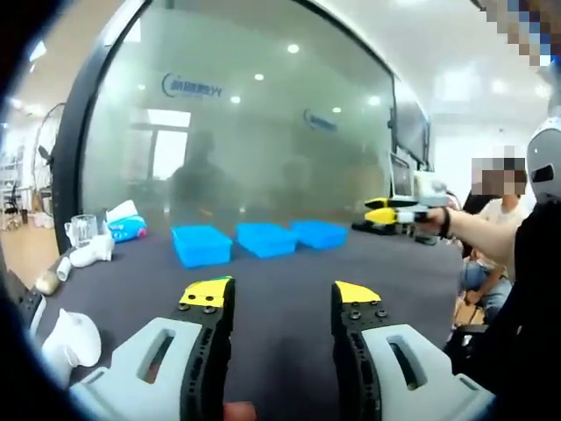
Q1. farther from camera: the blue-white packet at (127, 224) or the spot at (345, 214)? Return JSON.
A1. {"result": "spot at (345, 214)"}

Q2. Find the distance between the dark table at (290, 267) and the camera. Measure in m. A rough figure will do. Return JSON.
A2. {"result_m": 0.41}

Q3. The spot at (413, 264) further away than the spot at (426, 228)? Return JSON.
A3. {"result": true}

Q4. Who's closer to the camera, the spot at (323, 274) or the spot at (314, 227)? Return JSON.
A4. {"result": "spot at (323, 274)"}

